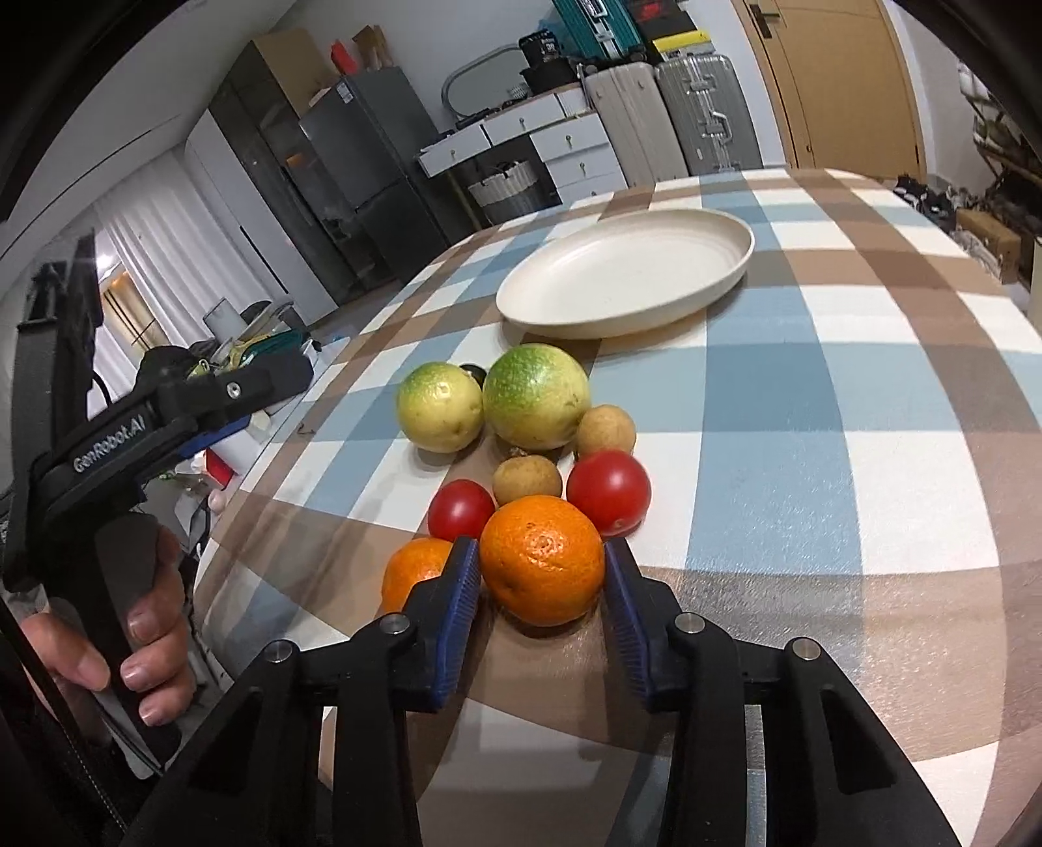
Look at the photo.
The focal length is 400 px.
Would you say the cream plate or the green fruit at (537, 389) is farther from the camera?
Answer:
The cream plate
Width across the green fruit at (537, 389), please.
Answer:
4.6 centimetres
